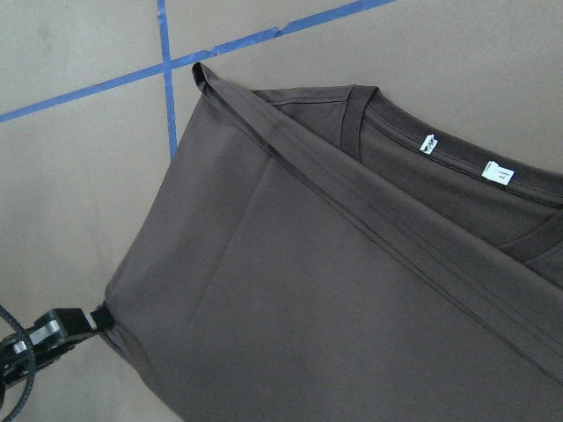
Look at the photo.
i need the depth for the surface at <158, 364>
Options: 84.0cm | 40.5cm | 174.2cm | 19.6cm
40.5cm
the depth at the surface at <306, 214>?
Options: 35.7cm | 77.8cm
35.7cm
How far into the scene is the surface at <226, 375>, counting from the camera?
Options: 21.7cm | 37.8cm | 12.5cm | 65.7cm
37.8cm
Which is nearer in depth, the surface at <471, 209> or the surface at <243, 316>?
Options: the surface at <471, 209> | the surface at <243, 316>
the surface at <471, 209>
